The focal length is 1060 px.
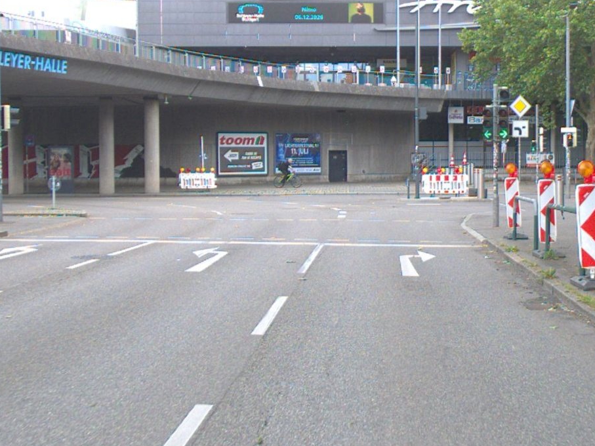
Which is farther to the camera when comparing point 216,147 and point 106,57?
point 216,147

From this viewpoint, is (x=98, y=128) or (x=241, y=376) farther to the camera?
(x=98, y=128)

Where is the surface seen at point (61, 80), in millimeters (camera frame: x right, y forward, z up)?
(-10941, 50569, 6363)

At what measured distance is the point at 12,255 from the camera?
1890 centimetres

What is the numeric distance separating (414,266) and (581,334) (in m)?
7.26

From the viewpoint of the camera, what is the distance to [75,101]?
64175mm

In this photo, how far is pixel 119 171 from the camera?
227 feet

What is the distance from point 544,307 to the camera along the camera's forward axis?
1244 cm

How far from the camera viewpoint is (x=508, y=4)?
6260 centimetres

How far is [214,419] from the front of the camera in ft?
22.2

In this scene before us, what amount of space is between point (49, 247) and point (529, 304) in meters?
10.9

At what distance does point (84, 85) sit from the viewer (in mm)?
53294

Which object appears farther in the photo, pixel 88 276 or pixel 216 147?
pixel 216 147

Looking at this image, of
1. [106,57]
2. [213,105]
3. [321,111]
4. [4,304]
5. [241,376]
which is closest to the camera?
[241,376]

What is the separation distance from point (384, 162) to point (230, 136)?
1259 cm

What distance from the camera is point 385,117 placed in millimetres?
76105

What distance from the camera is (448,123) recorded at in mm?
74613

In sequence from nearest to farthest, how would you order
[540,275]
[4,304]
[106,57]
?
[4,304] < [540,275] < [106,57]

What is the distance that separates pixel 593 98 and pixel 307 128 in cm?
1939

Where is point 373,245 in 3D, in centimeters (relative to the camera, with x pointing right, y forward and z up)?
(159, 2199, -45)

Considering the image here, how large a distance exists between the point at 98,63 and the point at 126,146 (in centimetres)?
1833

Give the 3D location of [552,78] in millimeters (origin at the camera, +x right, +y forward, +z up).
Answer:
(17286, 70584, 9374)

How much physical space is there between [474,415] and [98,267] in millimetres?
10635
